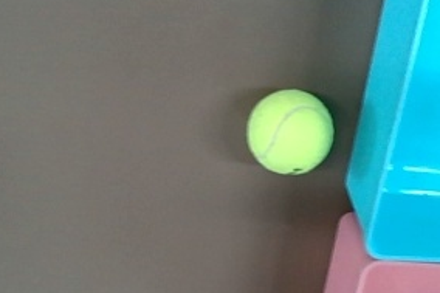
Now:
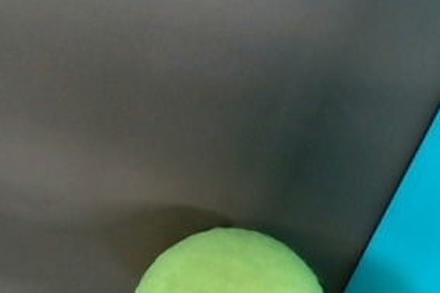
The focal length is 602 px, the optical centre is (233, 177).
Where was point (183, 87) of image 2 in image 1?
[255, 39]
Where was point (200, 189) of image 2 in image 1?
[272, 82]
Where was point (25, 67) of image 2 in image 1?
[194, 43]
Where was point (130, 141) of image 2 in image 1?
[238, 65]
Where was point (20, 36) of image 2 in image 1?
[191, 31]
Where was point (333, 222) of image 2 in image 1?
[341, 90]
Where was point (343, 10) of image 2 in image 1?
out of view
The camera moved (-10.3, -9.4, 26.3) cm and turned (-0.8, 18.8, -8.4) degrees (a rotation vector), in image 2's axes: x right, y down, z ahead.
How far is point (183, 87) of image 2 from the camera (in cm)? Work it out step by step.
Match in image 1: (255, 39)
Lens distortion: small
Corrected for the turn = (255, 39) rotated by (0.8, -18.8, 8.4) degrees = (75, 15)
Disparity in x = 75 − 183 = -108 px
Pixels from centre = 75 − 233 = -158 px
Depth = (focal length × move right − pixels from centre × move ahead) ÷ disparity = (602 × (-10.3) − (-158) × 26.3) ÷ (-108) = (-6200.6 − (-4155.4)) ÷ (-108) = -2045.2 ÷ (-108) = 18.9 cm
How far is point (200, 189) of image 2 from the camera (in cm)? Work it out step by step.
Match in image 1: (272, 82)
Lens distortion: small
Corrected for the turn = (272, 82) rotated by (0.8, -18.8, 8.4) degrees = (86, 62)
Disparity in y = 62 − 189 = -127 px
Pixels from centre = 62 − 177 = -115 px
Depth = (focal length × move down − pixels from centre × move ahead) ÷ disparity = (602 × (-9.4) − (-115) × 26.3) ÷ (-127) = (-5658.8 − (-3024.5)) ÷ (-127) = -2634.3 ÷ (-127) = 20.7 cm
